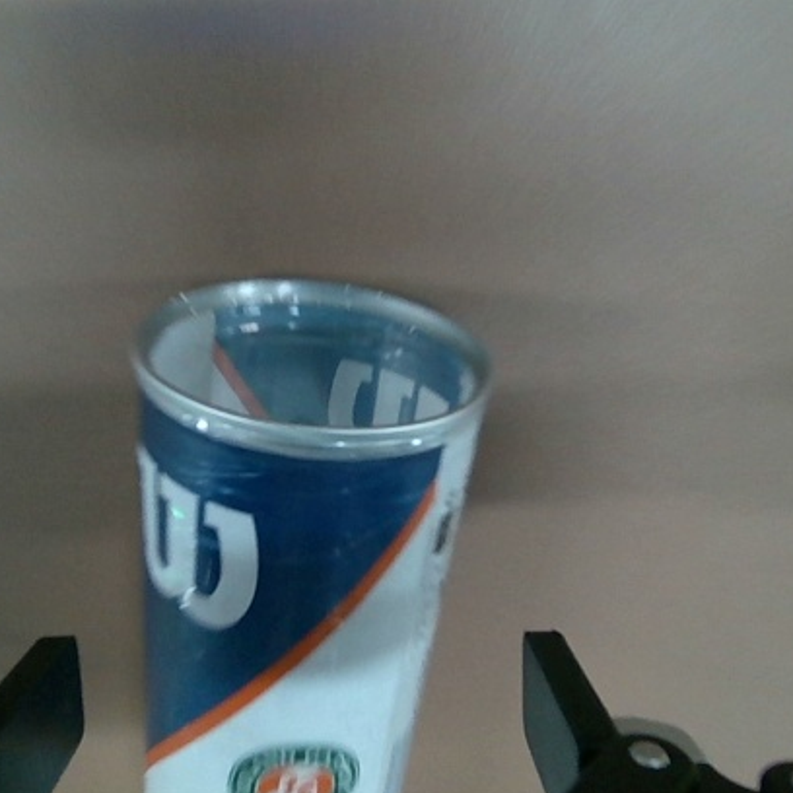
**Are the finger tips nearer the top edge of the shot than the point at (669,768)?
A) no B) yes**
B)

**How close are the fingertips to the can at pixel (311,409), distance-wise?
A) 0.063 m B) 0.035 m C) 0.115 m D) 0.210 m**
A)

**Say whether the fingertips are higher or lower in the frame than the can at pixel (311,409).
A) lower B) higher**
A)

